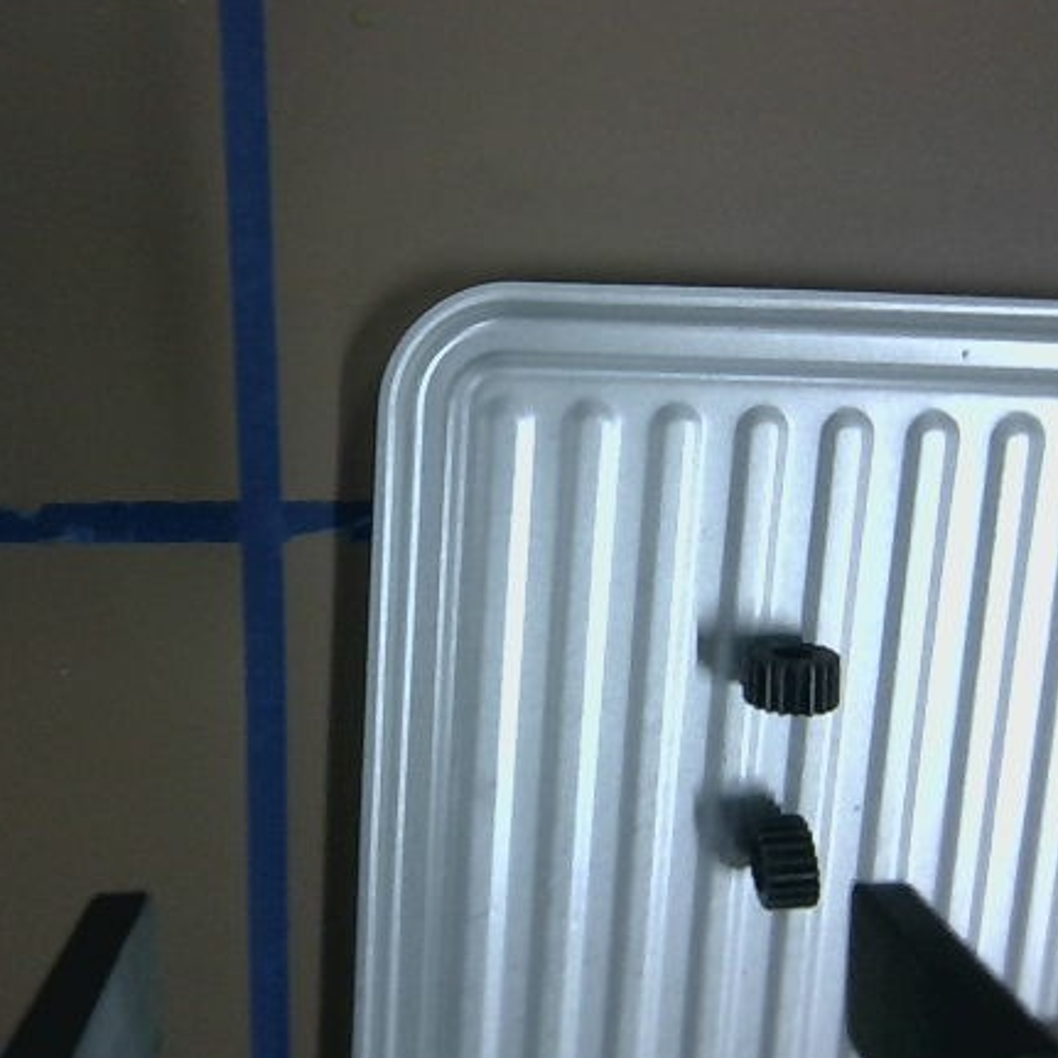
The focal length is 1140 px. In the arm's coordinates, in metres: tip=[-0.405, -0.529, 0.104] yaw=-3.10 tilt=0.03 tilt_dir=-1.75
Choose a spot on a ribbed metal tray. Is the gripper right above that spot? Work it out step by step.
Ribbed metal tray: at (637, 479)
Spot straight below the gripper: (457, 698)
Offset right in the picture ≈ 0.043 m
Offset up in the picture ≈ 0.052 m
Picture right, in the arm's axes = (cos(yaw), sin(yaw)) = (cos(-3.10), sin(-3.10)) = (-0.999, -0.042)
Picture up, in the arm's axes = (-sin(yaw), cos(yaw)) = (0.042, -0.999)
Move = offset right * picture right + offset up * picture up = 0.043 * (-0.999, -0.042) + 0.052 * (0.042, -0.999) = (-0.041, -0.054) m
New position = tip + move = (-0.405, -0.529) + (-0.041, -0.054) = (-0.446, -0.583) m
Distance to move = sqrt((-0.041)^2 + (-0.054)^2) = 0.068 m
Lined up (within 0.02 m)? 0.068 >= 0.02, so no
